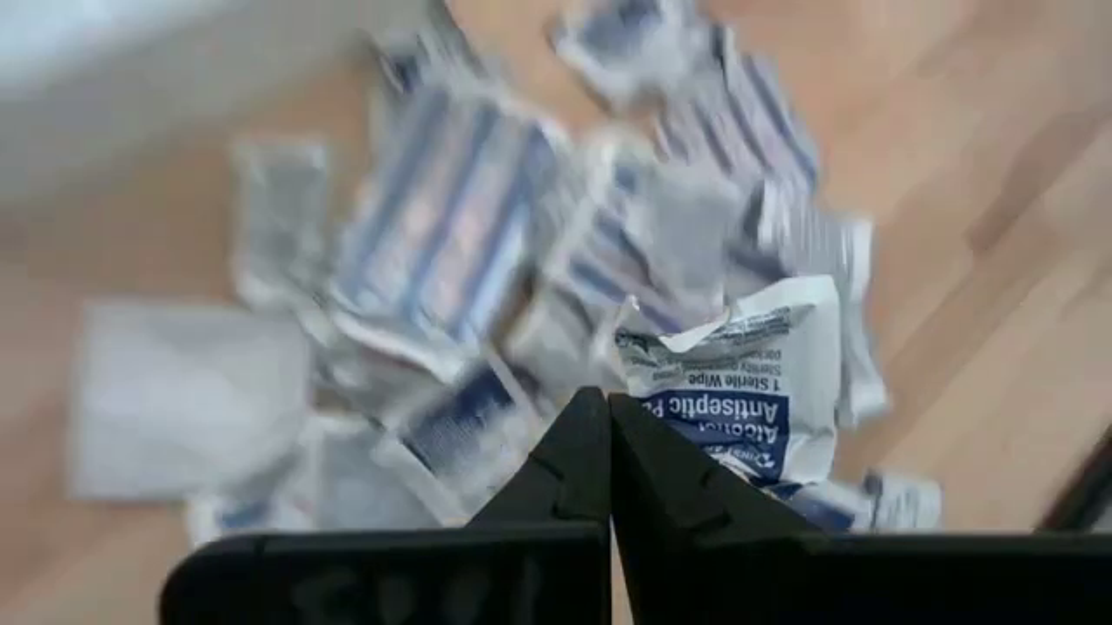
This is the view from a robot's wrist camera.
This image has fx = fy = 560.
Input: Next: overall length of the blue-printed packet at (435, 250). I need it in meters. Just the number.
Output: 0.098
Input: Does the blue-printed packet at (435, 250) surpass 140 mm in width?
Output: no
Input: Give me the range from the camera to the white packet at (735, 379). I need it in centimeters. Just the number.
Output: 20.5
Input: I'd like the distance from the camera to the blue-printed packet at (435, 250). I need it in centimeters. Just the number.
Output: 18.0
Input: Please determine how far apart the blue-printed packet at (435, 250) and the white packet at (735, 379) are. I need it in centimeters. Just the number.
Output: 11.6
